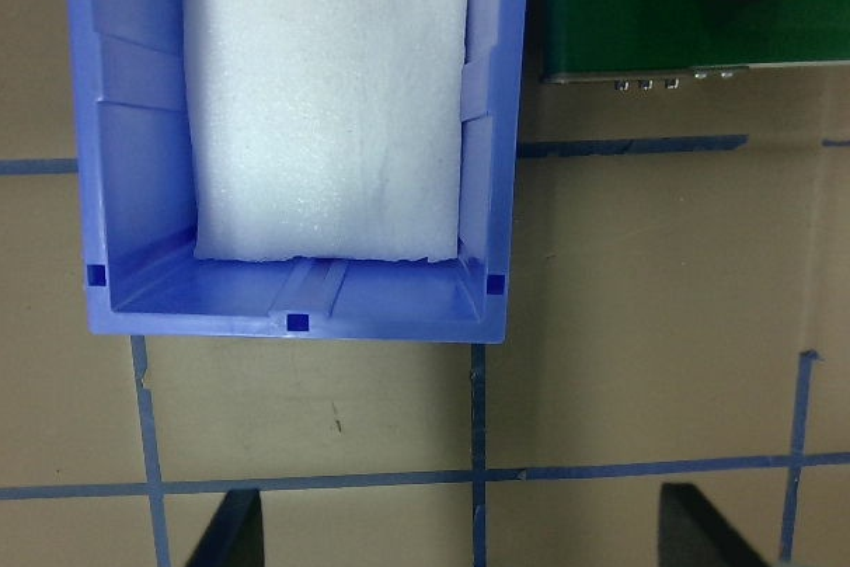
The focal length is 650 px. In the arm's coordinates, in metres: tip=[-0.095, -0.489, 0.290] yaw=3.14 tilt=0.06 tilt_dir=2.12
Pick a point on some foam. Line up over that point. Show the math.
Foam: pixel (324, 51)
Going straight down, the gripper lands at: (423, 337)
Error right in the image ≈ -0.050 m
Error up in the image ≈ 0.150 m
Image right, in the arm's axes = (cos(yaw), sin(yaw)) = (cos(3.14), sin(3.14)) = (-1.000, 0.002)
Image up, in the arm's axes = (-sin(yaw), cos(yaw)) = (-0.002, -1.000)
Move = error right × image right + error up × image up = -0.050 × (-1.000, 0.002) + 0.150 × (-0.002, -1.000) = (0.050, -0.150) m
Target = tip + move = (-0.095, -0.489) + (0.050, -0.150) = (-0.045, -0.639) m
Distance to move = √(0.050² + (-0.150)²) = 0.158 m
Lined up already (within 0.02 m)? 0.158 ≥ 0.02, so no
